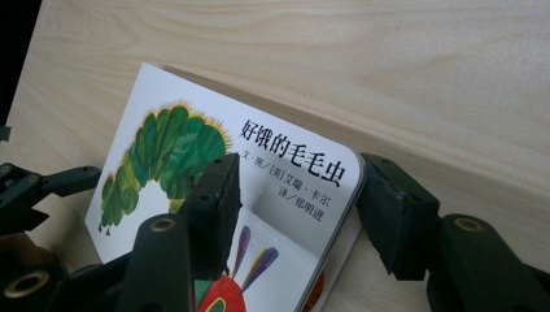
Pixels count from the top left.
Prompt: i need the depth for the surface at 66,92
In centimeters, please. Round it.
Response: 30 cm

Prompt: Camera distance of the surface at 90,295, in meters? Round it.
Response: 0.06 m

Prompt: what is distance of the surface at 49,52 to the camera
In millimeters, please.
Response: 350 mm

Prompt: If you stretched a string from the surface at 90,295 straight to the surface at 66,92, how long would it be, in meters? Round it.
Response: 0.32 m

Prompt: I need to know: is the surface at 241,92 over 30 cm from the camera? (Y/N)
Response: N

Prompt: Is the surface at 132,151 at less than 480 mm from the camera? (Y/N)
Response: Y

